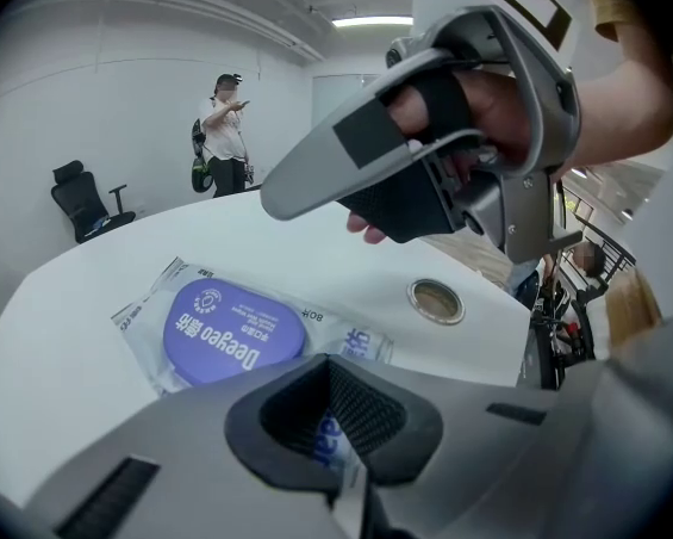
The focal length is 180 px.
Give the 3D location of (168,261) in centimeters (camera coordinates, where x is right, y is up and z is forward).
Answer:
(-22.7, 1.1, 18.7)

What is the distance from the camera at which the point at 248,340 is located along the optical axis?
0.322 feet

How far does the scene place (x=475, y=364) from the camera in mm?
122

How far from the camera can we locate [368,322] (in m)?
0.15

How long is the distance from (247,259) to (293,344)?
0.15m

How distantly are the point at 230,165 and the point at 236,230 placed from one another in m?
1.75

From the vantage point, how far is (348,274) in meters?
0.20

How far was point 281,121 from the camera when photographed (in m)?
2.72

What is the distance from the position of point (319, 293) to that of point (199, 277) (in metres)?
0.11

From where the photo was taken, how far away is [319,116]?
320.0 cm

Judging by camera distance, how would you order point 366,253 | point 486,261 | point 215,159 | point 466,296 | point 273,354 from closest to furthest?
1. point 273,354
2. point 466,296
3. point 366,253
4. point 215,159
5. point 486,261

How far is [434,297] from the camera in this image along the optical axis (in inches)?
7.64

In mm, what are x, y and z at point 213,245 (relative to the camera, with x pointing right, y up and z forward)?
(-178, 36, 228)

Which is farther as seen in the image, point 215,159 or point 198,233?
point 215,159

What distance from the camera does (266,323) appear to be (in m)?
0.11

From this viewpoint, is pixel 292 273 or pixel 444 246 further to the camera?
pixel 444 246

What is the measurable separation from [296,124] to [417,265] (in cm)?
420.7

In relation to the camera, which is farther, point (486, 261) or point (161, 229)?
point (486, 261)

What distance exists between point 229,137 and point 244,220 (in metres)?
1.76

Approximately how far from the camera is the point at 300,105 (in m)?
2.88

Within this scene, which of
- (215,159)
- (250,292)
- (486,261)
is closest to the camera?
(250,292)

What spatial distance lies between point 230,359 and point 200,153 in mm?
2131

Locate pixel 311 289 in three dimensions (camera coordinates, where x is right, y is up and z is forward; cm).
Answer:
(-2.5, -2.0, 18.0)
